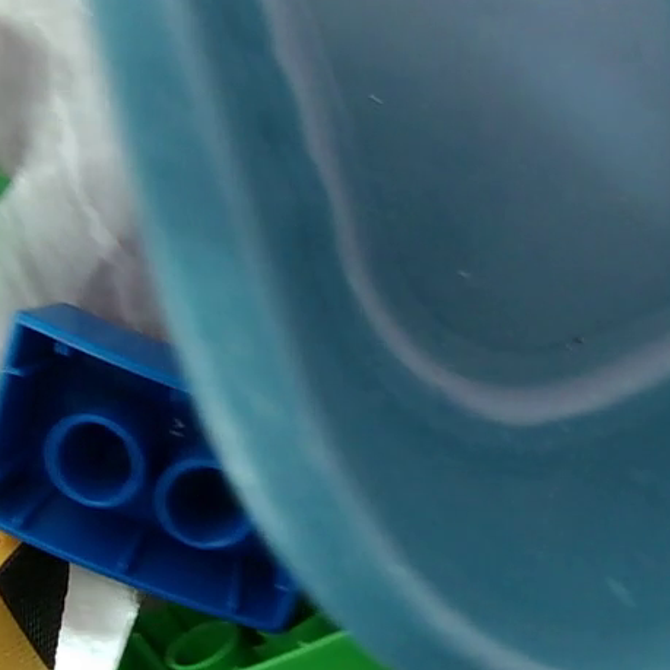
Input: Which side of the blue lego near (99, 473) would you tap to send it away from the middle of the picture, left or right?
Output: Right.
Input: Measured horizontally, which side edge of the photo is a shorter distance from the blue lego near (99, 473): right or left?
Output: Left.
